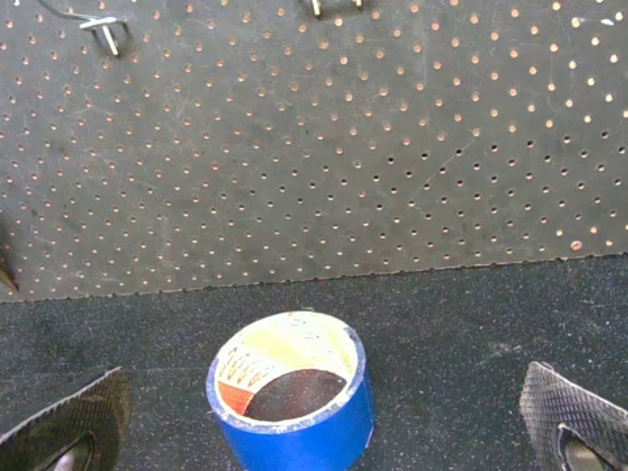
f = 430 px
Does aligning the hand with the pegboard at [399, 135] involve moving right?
yes
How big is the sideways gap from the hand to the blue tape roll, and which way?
left by 0.4 cm
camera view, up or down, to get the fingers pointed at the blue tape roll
down
